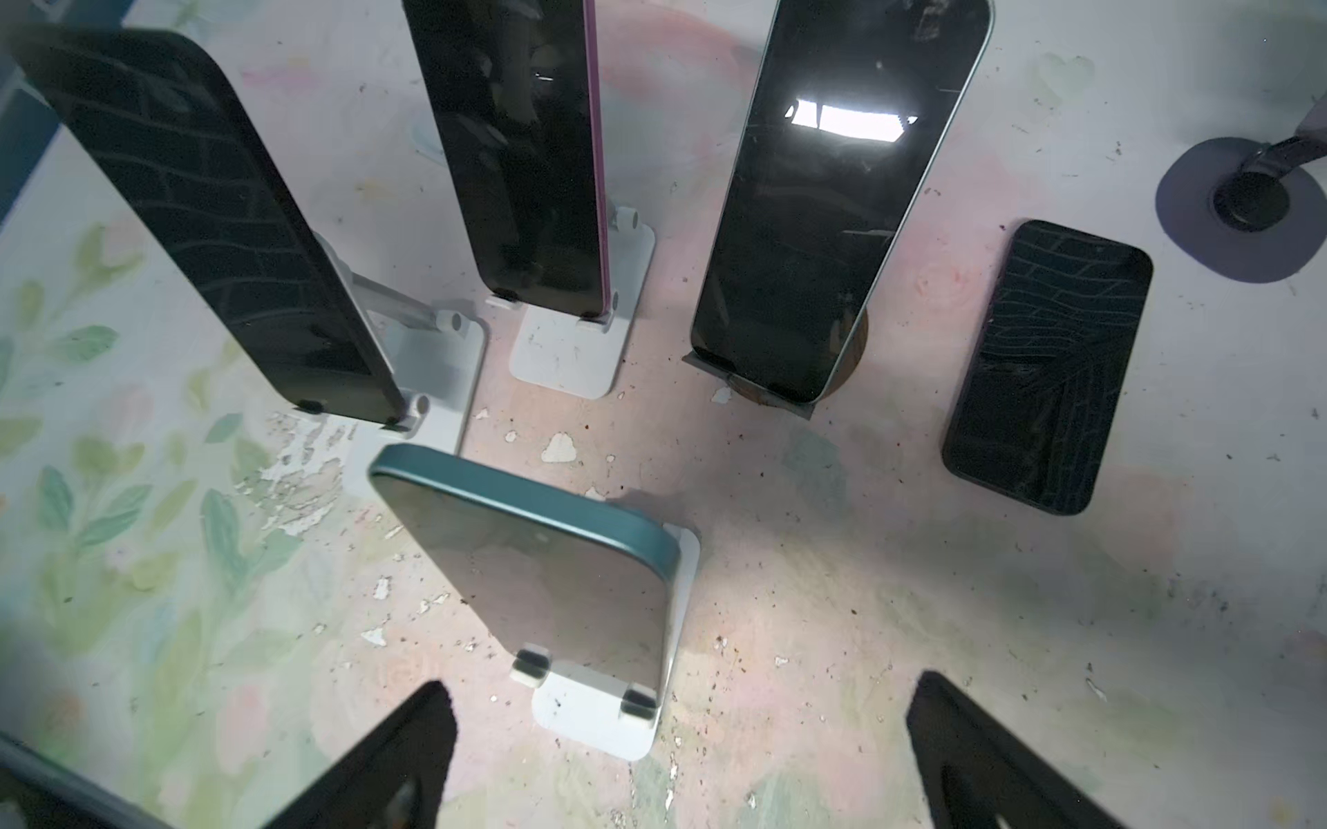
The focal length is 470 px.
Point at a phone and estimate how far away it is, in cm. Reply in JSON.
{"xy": [1030, 427], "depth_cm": 24.9}
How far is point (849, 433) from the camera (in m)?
0.265
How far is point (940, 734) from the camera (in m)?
0.082
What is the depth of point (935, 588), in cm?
24.4
